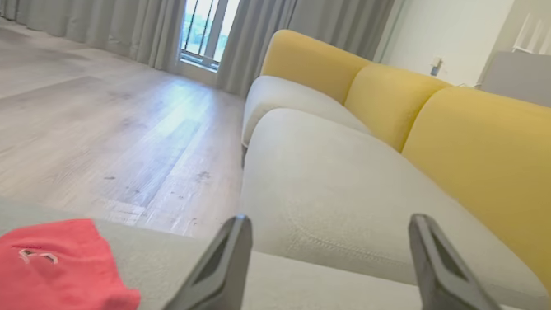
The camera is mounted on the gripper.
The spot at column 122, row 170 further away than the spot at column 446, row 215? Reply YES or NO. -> YES
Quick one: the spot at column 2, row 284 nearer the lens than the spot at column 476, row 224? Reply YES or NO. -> YES
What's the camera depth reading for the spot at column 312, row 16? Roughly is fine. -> about 3.56 m
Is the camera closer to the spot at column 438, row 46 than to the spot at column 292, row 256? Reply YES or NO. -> NO
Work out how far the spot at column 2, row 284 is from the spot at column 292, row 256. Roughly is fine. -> about 0.42 m
